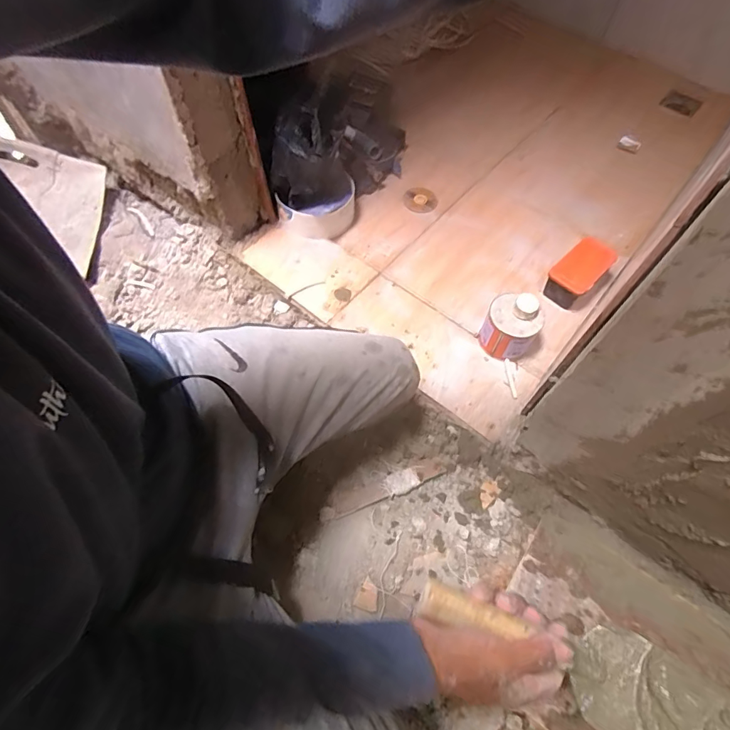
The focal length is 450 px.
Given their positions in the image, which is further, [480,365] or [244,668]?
[480,365]

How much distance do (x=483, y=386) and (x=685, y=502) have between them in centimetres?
38.6

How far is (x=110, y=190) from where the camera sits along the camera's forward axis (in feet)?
4.100

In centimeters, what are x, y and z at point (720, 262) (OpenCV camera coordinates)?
(25.8, -7.4, 32.6)

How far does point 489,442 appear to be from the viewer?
0.812 m

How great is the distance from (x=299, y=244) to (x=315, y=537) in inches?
25.30

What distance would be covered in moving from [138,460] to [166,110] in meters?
0.656

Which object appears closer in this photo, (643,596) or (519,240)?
(643,596)

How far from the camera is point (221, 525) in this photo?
19.35 inches

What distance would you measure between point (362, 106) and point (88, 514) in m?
1.170

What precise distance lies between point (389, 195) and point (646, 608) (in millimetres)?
986

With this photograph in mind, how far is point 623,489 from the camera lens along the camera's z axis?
0.610m

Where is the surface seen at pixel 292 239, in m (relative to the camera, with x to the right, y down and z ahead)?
(-0.168, -0.291, 1.044)

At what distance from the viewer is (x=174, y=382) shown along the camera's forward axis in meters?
0.478

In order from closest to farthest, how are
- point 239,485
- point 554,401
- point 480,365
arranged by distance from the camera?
point 239,485 → point 554,401 → point 480,365

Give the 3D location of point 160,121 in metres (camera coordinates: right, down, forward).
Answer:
(-0.359, -0.428, 0.789)

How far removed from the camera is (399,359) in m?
0.662

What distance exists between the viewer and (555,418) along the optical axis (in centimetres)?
60.1

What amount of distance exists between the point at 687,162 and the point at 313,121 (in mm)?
1025

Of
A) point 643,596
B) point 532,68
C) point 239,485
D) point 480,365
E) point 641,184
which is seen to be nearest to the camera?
point 239,485

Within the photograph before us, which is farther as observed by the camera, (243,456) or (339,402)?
(339,402)

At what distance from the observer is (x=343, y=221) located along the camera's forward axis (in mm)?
1026

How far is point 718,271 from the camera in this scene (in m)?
0.331
